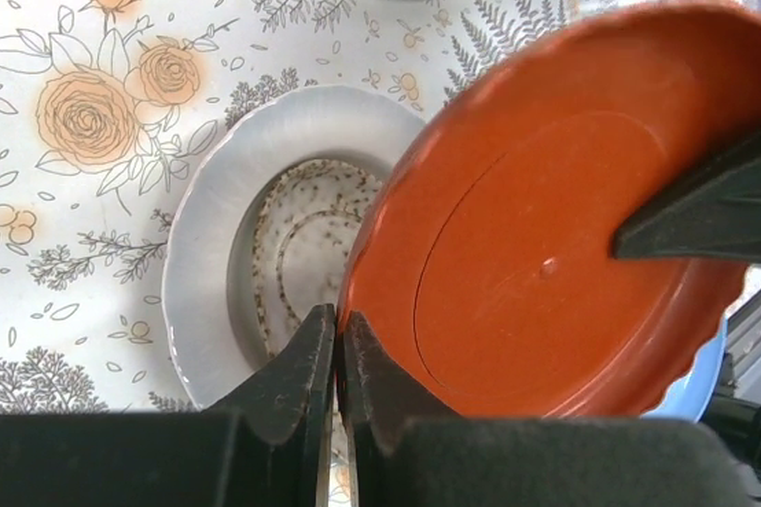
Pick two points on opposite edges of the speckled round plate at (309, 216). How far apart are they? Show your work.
Physical size ≈ 9.3 cm
Opposite edges: (265, 342), (334, 160)
Size in the image = √((334 − 265)² + (342 − 160)²) = 195 px
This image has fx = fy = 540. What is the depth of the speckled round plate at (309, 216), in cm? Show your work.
Depth = focal length × physical size / size in the image = 540 × 9.3 / 195 = 25.8 cm
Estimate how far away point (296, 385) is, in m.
0.090
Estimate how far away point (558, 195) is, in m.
0.170
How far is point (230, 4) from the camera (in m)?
0.252
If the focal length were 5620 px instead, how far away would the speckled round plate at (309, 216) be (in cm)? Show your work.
Depth = focal length × physical size / size in the image = 5620 × 9.3 / 195 = 268.0 cm
